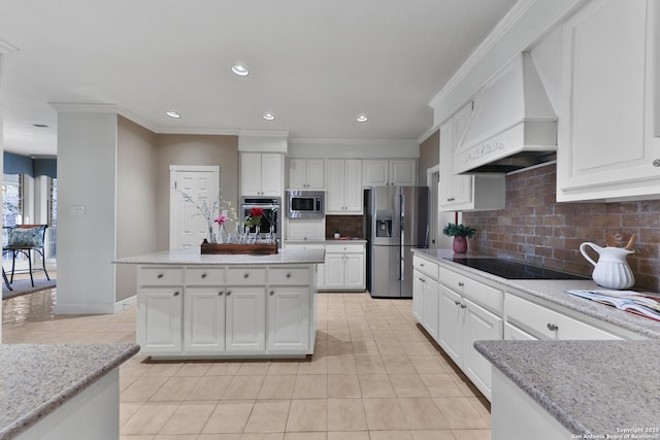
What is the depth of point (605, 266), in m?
1.476
